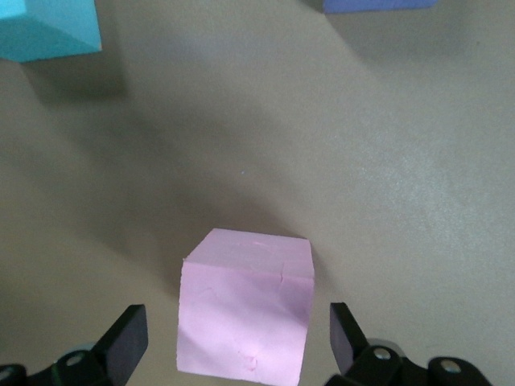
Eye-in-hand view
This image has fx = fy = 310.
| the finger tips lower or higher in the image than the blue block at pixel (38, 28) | lower |
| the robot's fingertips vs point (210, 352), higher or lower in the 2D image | higher |
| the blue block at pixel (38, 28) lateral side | left |
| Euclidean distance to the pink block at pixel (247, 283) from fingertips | 1.0 in |
